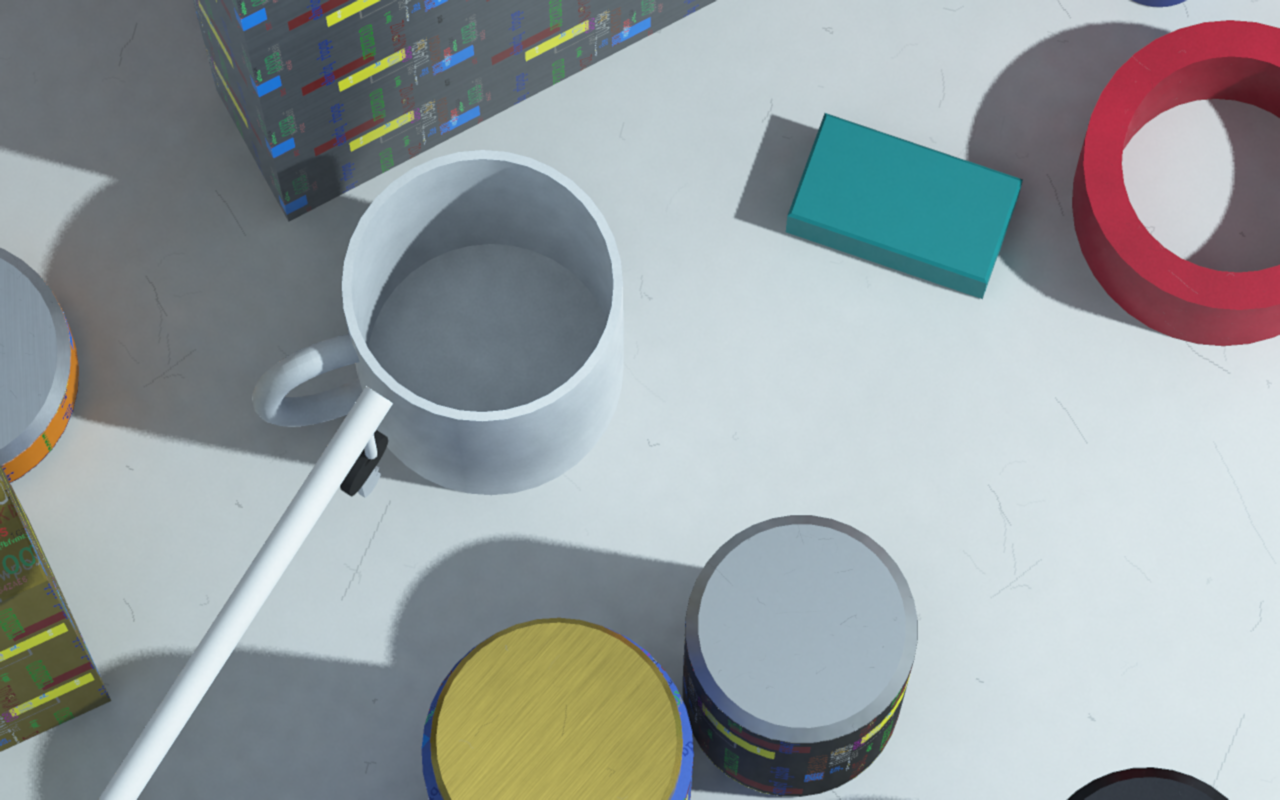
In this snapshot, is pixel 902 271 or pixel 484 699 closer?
pixel 484 699

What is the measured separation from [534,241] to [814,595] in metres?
0.19

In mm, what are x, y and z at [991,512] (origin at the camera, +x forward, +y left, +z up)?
(1751, -120, -38)

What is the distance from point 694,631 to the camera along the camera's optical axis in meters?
1.63

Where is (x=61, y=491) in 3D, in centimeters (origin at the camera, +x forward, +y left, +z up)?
(175.2, 19.7, -3.1)

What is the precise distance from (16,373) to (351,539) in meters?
0.13

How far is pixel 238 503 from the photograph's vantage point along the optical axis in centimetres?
175.1

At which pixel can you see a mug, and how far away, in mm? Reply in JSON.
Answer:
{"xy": [474, 325], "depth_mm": 1762}

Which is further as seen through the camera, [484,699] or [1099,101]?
[1099,101]

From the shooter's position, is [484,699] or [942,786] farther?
[942,786]

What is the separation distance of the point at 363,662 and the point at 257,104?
0.20 metres

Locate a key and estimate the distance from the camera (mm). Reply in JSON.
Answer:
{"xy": [365, 470], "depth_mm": 1524}

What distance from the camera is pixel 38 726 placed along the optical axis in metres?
1.72

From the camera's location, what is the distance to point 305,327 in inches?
69.54

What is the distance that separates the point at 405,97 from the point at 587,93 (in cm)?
9.5

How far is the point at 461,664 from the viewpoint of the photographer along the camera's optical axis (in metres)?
1.60

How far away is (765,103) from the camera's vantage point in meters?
1.79

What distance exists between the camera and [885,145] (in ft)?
5.77

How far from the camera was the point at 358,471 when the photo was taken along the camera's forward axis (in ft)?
4.97
